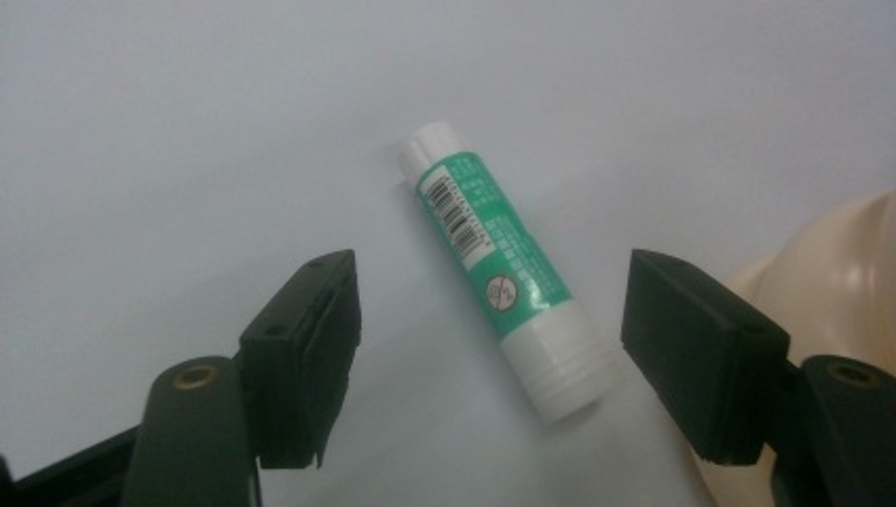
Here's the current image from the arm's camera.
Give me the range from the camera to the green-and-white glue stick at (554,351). Around 11.9cm
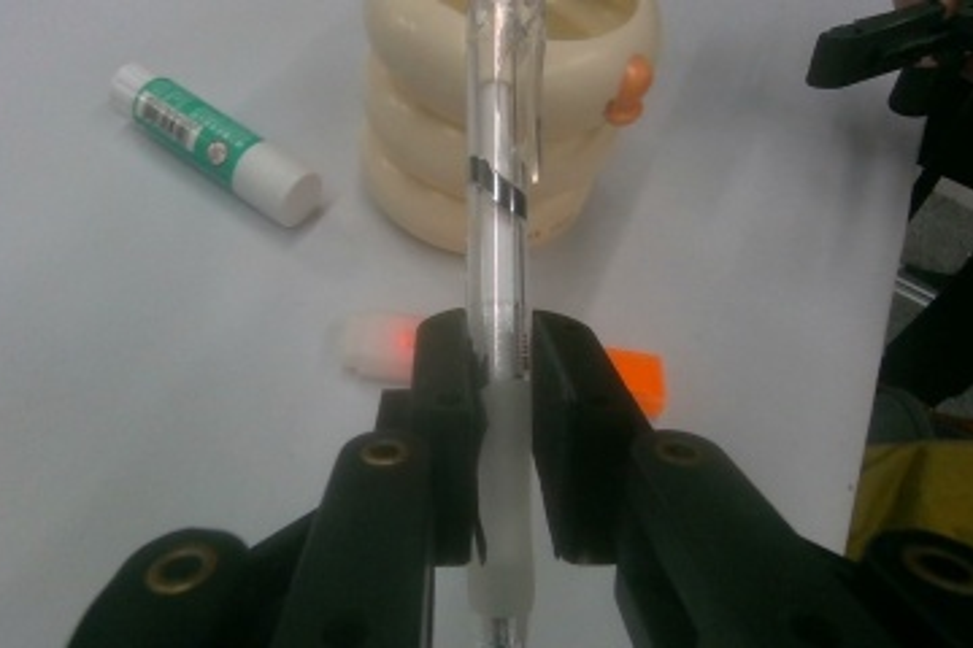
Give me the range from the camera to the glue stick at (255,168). Around 22.9cm
